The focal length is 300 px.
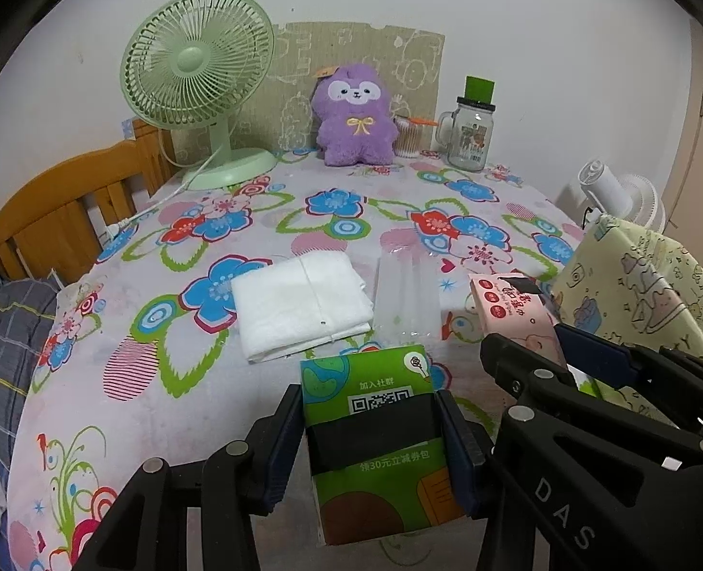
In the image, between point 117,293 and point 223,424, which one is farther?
point 117,293

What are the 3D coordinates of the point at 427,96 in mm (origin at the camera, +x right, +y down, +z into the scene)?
(155, -413, 530)

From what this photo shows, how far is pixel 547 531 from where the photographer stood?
0.110ft

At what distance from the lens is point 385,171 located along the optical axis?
460 millimetres

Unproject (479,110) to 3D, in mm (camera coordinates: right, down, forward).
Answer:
(220, -321, 430)

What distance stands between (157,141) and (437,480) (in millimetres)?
675

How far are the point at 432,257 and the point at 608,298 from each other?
0.164 metres

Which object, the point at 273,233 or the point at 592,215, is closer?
the point at 273,233

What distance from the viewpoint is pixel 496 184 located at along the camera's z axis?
0.463 metres

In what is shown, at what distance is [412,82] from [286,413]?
2.125 feet

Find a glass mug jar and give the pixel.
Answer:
(469, 129)

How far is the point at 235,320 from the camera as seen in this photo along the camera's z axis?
21.0 cm

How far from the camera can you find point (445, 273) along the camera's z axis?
0.837ft

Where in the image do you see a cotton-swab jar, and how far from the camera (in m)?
[409,134], 0.506 m

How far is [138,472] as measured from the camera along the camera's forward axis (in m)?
0.053

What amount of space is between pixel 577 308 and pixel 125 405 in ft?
1.145

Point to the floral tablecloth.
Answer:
(147,374)

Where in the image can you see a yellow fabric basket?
(652, 288)

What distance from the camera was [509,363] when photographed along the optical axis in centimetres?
10.3

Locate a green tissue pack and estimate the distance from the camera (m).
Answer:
(371, 403), 0.100 m

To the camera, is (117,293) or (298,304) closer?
(298,304)

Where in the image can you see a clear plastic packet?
[407,293]

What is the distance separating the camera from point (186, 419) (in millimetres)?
148
